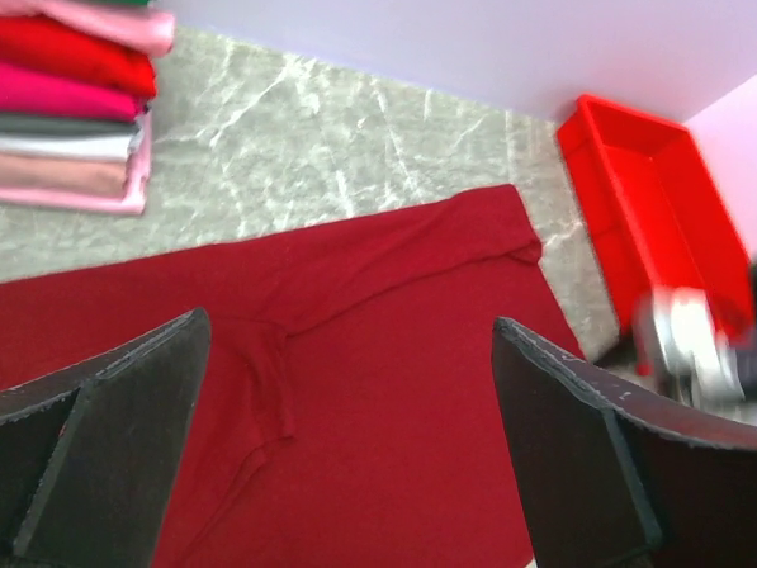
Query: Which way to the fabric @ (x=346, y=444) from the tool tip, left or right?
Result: Left
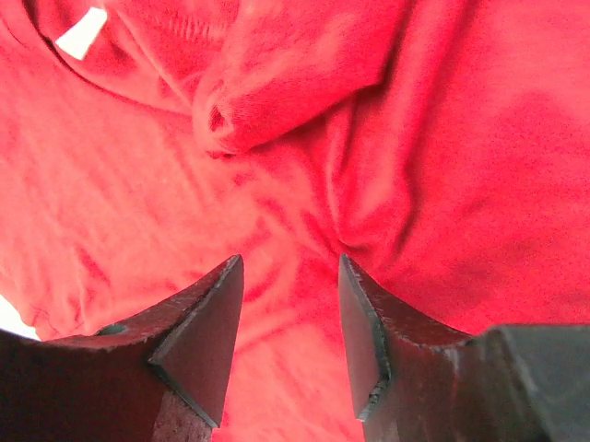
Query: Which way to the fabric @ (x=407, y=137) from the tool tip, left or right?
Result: Right
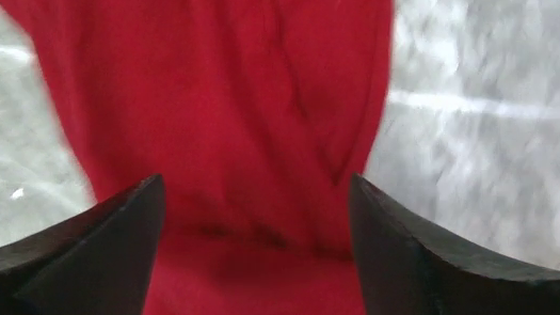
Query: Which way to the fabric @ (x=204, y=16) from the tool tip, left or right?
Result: Left
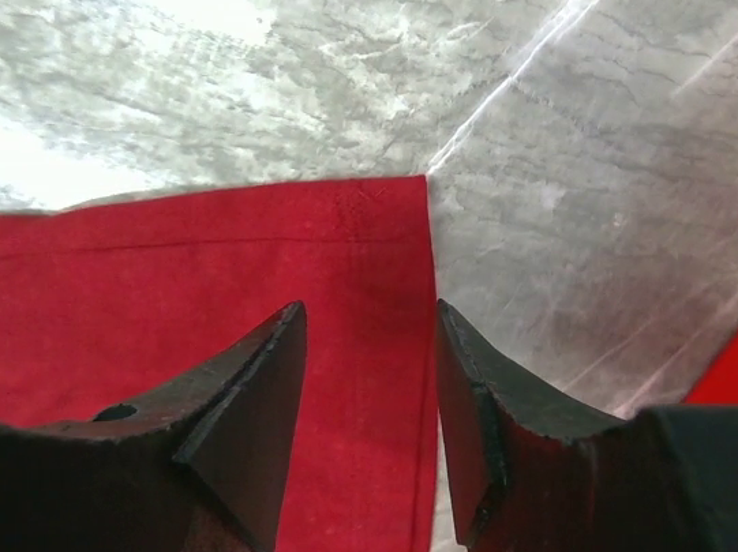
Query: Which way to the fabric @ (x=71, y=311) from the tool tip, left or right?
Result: Left
